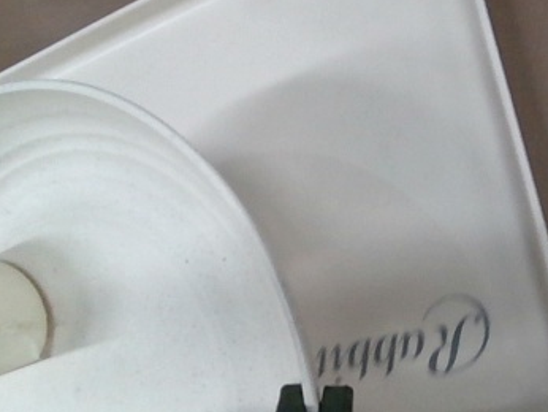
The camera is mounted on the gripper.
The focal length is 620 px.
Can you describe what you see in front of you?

A white, round, dish-like object sits over a white tray with a raised rim, on a brown surface. A pale, rounded object is partly visible at the left edge, and the tray has dark script lettering on it. Two dark gripper tips show at the bottom of the view.

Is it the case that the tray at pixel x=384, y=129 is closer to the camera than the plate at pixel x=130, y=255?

No

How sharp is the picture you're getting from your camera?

Slightly soft and grainy

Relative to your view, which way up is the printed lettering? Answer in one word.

Inverted

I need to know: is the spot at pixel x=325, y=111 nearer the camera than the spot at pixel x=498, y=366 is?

No

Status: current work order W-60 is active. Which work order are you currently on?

I'm currently on work order W-60.

